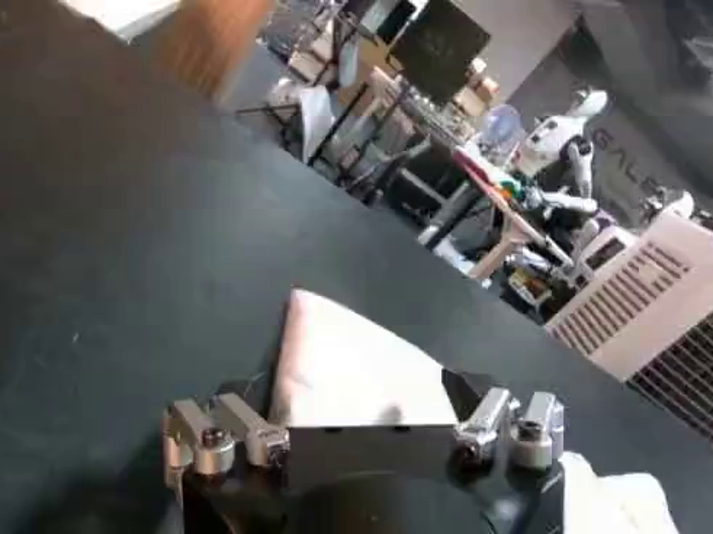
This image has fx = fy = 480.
(1) What's the depth to the spot at pixel (683,103), in cm?
Solution: 690 centimeters
(2) Which one is less deep in the scene, the spot at pixel (381,322) or the spot at pixel (540,185)?
Solution: the spot at pixel (381,322)
(3) How far apart, point to point, are the spot at pixel (584,407) and the spot at pixel (381,322), in cm?
Solution: 33 centimeters
(4) Which sits closer to the camera, the spot at pixel (584,407) or the spot at pixel (712,124), in this frame?
Solution: the spot at pixel (584,407)
(5) Which is closest to the camera between the spot at pixel (70,491) and the spot at pixel (577,180)?
Solution: the spot at pixel (70,491)
(6) How much is the distance from the spot at pixel (540,185) to the spot at pixel (683,103), in cm?
Solution: 530 centimeters
